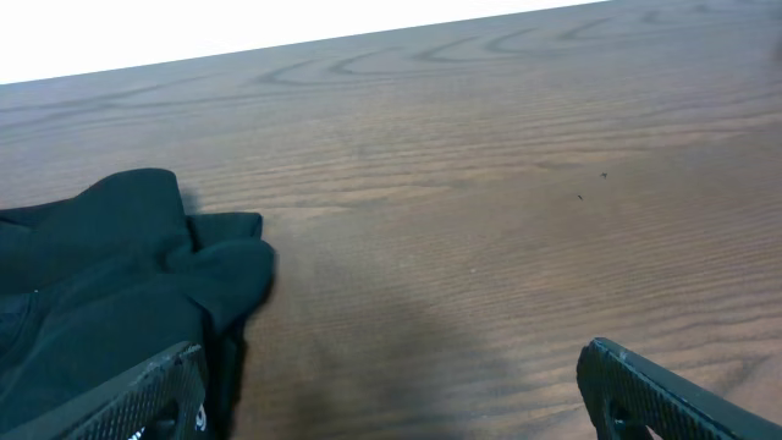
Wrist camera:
- What distance along the pointing axis separates the jaws from the black fabric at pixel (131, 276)? (Unit: centimeters)
- ~11.7 cm
- teleop check: sideways distance from claw to the black fabric? (Unit: centimeters)
- 15.0 cm left
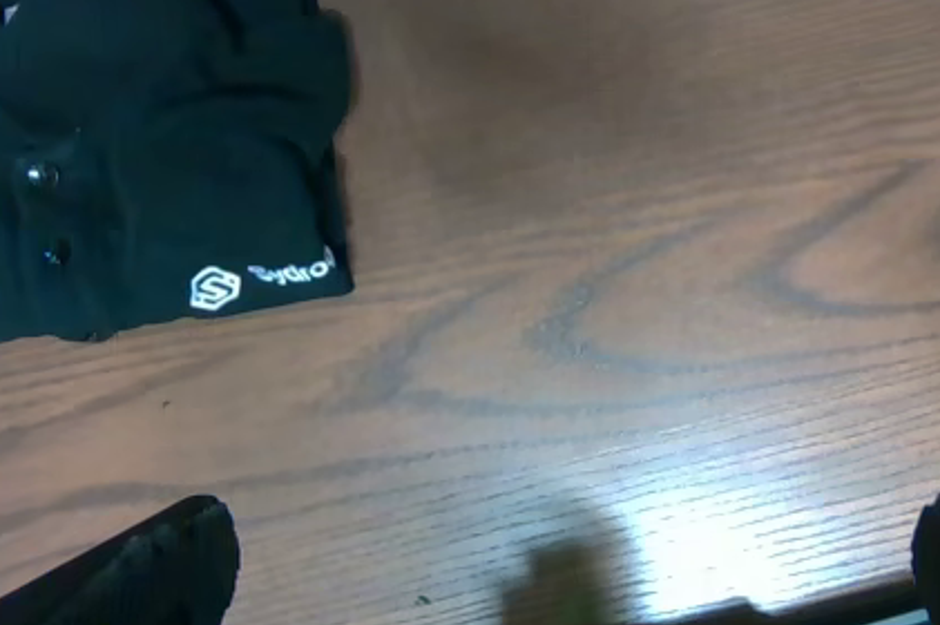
- What distance along the pointing axis separates the jaws from the black fabric at pixel (99, 152)? (Unit: centimeters)
- ~24.1 cm
- teleop check: sideways distance from claw to the black fabric at pixel (99, 152)? (Unit: centimeters)
- 21.4 cm left
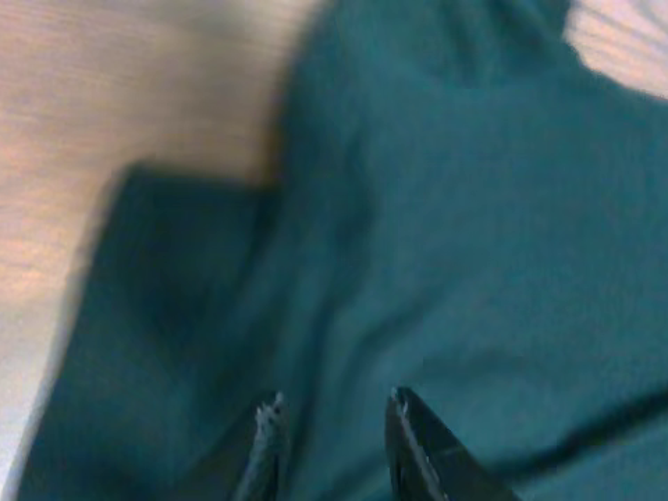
- What distance along the pointing axis separates the jaws from the fabric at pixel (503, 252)? (Unit: centimeters)
- ~17.4 cm
- teleop check: sideways distance from claw to the fabric? (Unit: centimeters)
- 10.1 cm right
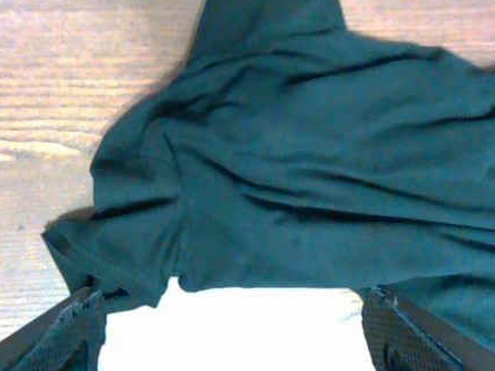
- What distance along the pointing axis separates the jaws from the fabric at pixel (318, 167)? (Unit: centimeters)
- ~26.4 cm
- teleop check: sideways distance from claw to the fabric at pixel (318, 167)? (Unit: centimeters)
- 8.2 cm right
